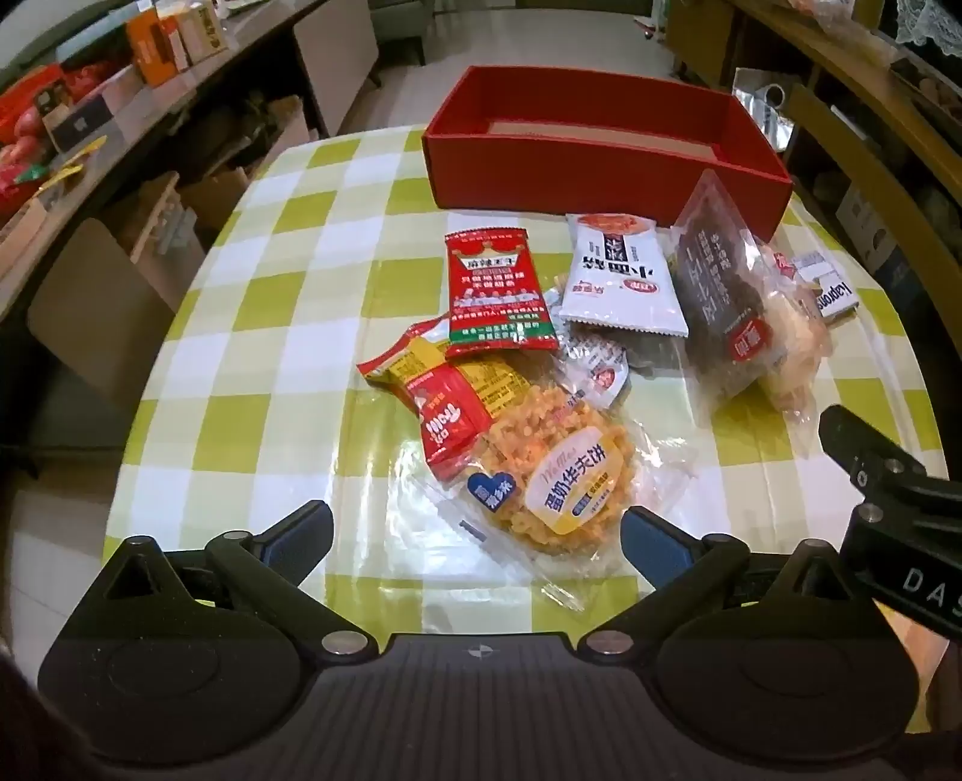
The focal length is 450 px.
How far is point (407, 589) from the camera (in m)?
0.213
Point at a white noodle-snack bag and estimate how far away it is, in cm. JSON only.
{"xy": [619, 280], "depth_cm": 24.8}
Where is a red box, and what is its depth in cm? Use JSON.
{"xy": [519, 139], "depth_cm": 27.6}
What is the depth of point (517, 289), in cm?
27.1
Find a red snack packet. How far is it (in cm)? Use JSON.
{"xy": [499, 310], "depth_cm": 25.9}
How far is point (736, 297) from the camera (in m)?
0.199
